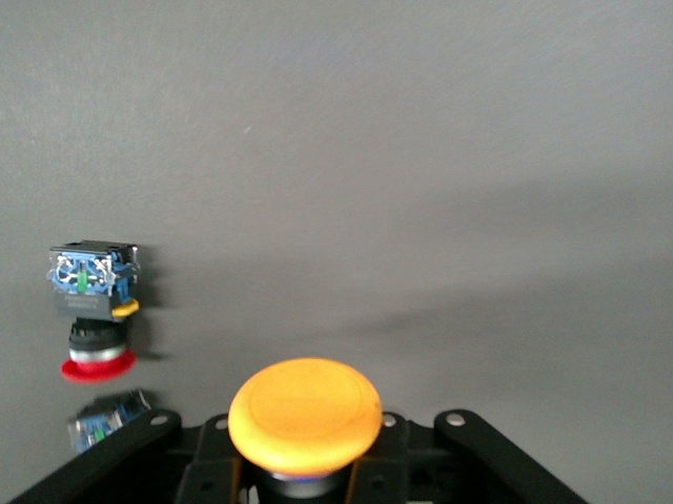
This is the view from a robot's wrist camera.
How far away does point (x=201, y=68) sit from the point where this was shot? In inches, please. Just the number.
8.8
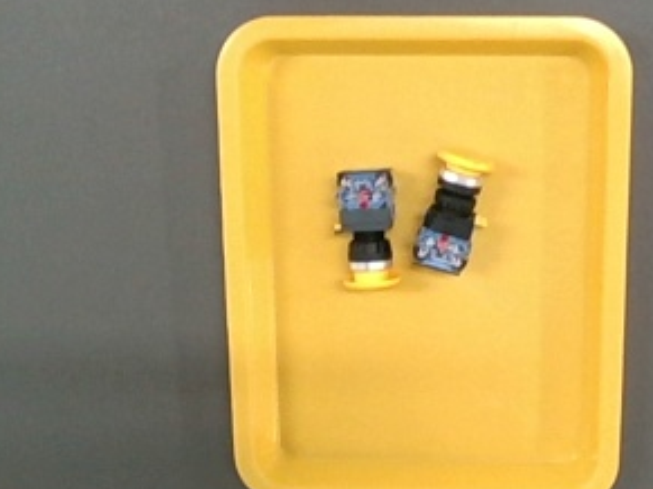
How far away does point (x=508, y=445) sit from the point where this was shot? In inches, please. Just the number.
24.2
